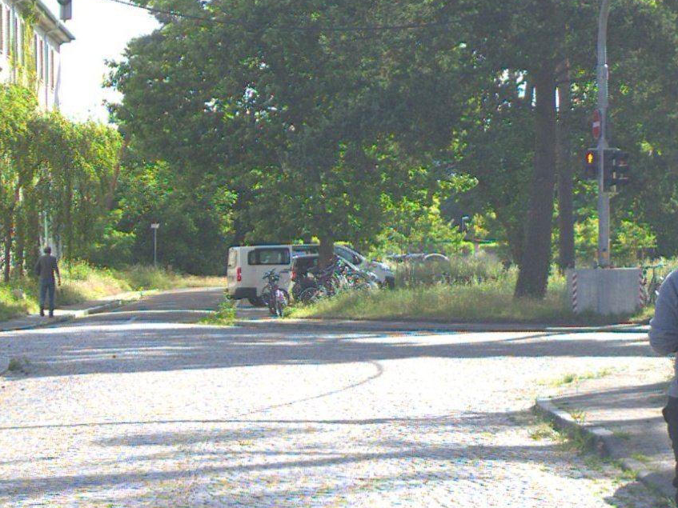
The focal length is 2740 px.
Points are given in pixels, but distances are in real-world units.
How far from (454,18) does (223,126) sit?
1422cm

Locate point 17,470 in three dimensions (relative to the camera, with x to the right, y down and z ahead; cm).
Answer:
(-226, 151, 1926)

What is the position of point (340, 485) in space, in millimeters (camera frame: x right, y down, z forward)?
(11, 1476, 17597)

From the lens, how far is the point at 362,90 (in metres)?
72.4

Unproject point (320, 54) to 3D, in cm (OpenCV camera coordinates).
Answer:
(-51, -536, 7437)

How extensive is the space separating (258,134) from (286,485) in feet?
187

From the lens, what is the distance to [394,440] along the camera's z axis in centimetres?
2206

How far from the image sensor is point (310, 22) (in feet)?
248

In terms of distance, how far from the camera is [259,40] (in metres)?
73.0

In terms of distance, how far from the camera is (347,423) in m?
24.2

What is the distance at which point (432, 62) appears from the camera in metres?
60.7

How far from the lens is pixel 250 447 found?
21.2m

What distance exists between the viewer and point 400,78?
199 ft

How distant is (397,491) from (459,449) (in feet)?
11.8

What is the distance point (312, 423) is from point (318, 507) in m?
8.00

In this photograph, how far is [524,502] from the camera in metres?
16.8

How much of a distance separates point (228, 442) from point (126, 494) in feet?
14.6
